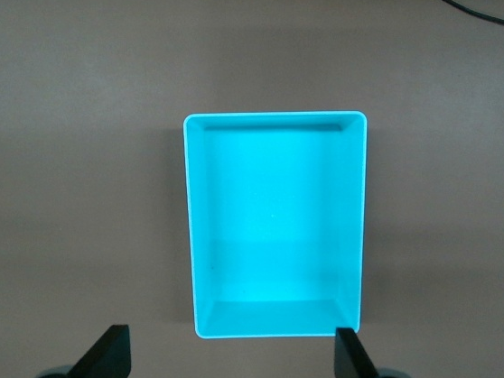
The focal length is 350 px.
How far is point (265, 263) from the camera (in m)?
0.584
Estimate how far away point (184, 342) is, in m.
0.613
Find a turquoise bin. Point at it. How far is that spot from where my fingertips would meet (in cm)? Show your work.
Where the fingertips would meet: pixel (235, 335), depth ≈ 16.4 cm
Turquoise bin: pixel (275, 179), depth ≈ 56.2 cm
Ahead = object depth - fingertip depth = 56.2 - 16.4 = 39.8 cm
Right of the fingertips ≈ 3.8 cm
Down from the fingertips ≈ -10.5 cm
Total distance = √(ahead² + right² + down²) = √(39.8² + 3.8² + (-10.5)²) = 41.3 cm
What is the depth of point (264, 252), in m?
0.581
